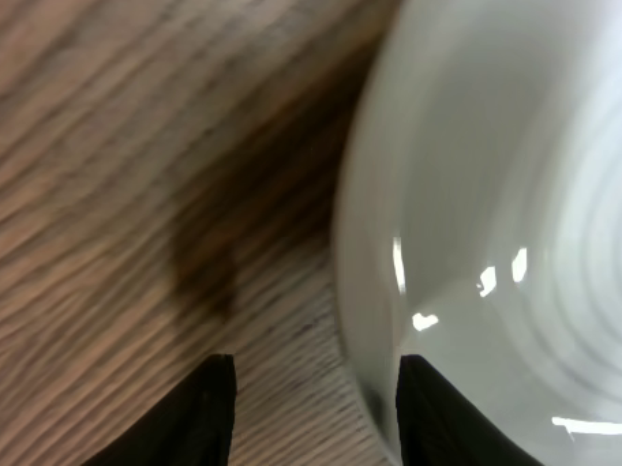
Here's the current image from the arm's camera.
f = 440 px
1. What is the current distance between the fingertips and the white bowl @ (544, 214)?
A) 0.13 meters B) 0.06 meters
B) 0.06 meters
